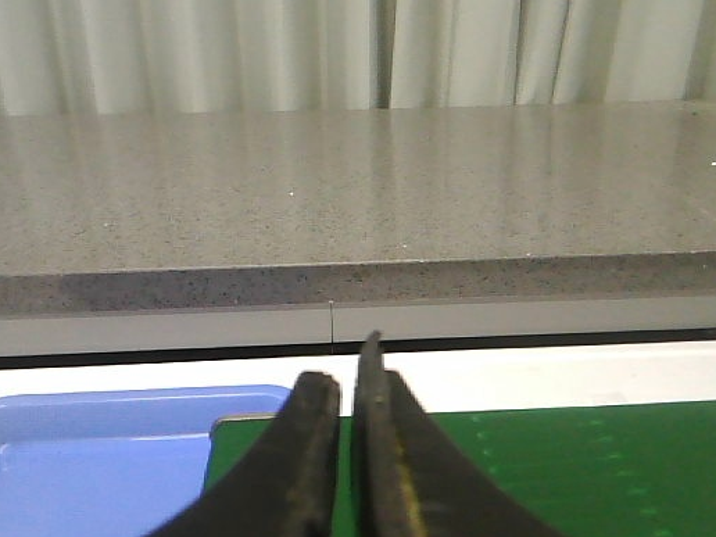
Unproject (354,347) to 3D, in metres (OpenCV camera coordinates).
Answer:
(-0.003, 0.075, 0.642)

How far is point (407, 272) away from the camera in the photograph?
0.604 metres

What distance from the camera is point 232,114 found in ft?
3.822

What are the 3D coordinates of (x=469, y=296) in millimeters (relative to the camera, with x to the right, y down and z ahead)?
(101, 25, 618)

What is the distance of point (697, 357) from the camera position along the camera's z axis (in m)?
0.624

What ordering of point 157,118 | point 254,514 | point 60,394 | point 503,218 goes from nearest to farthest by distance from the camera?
1. point 254,514
2. point 60,394
3. point 503,218
4. point 157,118

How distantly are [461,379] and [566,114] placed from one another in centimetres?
66.4

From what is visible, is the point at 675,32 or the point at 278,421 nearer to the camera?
the point at 278,421

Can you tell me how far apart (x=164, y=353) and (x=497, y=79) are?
2.477 feet

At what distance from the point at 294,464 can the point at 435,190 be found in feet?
2.327

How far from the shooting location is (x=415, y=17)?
109.4cm

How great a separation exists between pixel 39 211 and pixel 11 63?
498 mm

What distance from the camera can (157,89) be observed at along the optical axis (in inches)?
44.88

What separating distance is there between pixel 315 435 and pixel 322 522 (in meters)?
0.014

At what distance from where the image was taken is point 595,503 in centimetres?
37.3

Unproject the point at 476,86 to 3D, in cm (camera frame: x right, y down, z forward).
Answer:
(19.9, -30.5, 114.1)

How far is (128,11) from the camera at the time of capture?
3.543ft

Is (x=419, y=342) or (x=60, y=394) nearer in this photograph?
(x=60, y=394)

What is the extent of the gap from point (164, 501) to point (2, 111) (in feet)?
2.979

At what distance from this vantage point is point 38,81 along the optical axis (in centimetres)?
112.7

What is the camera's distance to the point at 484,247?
2.054 feet

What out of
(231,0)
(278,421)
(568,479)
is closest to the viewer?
(278,421)

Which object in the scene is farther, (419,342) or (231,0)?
(231,0)
